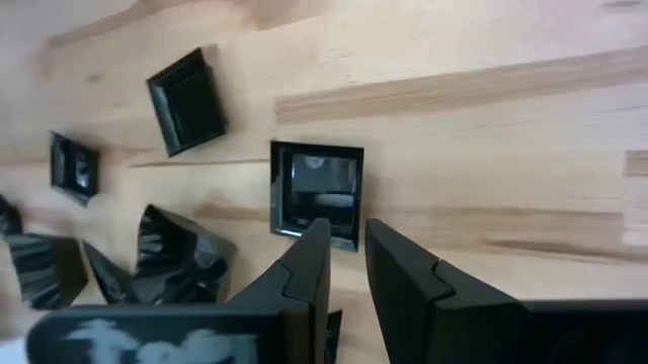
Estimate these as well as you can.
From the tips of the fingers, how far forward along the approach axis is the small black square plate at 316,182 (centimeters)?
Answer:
9.4 cm from the fingertips.
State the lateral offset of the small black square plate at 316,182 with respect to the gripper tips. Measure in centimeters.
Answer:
Close to 1.5 cm to the left.
